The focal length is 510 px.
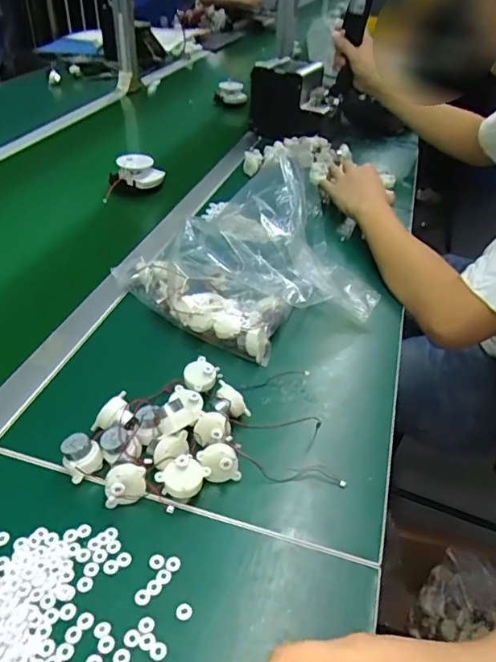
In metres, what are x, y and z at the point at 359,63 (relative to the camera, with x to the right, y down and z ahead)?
(0.219, -0.526, 1.008)

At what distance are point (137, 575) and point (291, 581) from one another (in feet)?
0.38

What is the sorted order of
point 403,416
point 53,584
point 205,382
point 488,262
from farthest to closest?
point 403,416, point 488,262, point 205,382, point 53,584

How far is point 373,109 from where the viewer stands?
1161 mm

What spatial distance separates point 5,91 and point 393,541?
148.6 centimetres

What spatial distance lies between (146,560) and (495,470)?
124.0 centimetres

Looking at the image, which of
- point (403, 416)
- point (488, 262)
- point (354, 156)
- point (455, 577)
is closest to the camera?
point (488, 262)

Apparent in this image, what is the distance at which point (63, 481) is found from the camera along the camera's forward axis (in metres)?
0.44

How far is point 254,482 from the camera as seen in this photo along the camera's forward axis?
1.482 feet

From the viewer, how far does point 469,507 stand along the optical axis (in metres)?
1.44

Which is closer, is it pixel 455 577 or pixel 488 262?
pixel 488 262

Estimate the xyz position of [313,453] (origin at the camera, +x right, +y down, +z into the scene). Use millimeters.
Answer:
(61, 114, 480)

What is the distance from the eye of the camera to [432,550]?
999mm

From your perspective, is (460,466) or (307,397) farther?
(460,466)

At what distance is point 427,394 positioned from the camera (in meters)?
0.84

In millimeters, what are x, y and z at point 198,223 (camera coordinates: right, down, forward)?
(-65, -140, 668)

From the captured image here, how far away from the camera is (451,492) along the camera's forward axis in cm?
143.7

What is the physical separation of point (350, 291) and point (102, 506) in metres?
0.39

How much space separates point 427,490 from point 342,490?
113.6 centimetres

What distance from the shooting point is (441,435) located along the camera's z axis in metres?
0.85

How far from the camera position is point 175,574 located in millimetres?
383

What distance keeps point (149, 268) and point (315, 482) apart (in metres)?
0.35

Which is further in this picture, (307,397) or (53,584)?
(307,397)
